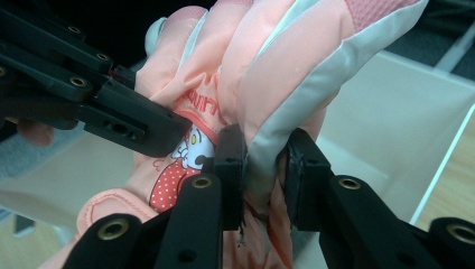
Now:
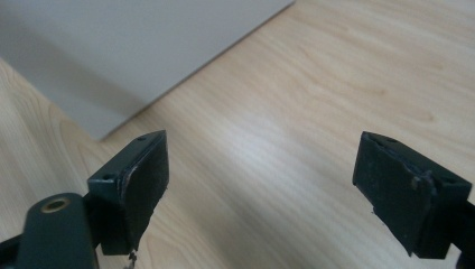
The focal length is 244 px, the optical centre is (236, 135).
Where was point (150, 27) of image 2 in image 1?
out of view
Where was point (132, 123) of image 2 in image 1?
out of view
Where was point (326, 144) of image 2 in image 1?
out of view
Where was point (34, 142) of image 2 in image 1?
out of view
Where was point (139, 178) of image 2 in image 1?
on the gripper
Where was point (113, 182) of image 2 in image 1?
on the gripper
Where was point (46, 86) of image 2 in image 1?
out of view
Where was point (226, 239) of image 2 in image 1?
out of view
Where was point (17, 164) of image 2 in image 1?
out of view
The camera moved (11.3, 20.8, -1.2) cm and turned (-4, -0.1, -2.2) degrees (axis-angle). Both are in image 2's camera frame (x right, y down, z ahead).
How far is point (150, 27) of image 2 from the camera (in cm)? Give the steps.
Same point in image 1: out of view, so can't triangulate
Estimated depth ~ 18.5 cm
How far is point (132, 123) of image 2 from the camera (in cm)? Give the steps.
Same point in image 1: out of view, so can't triangulate
Estimated depth ~ 22.1 cm
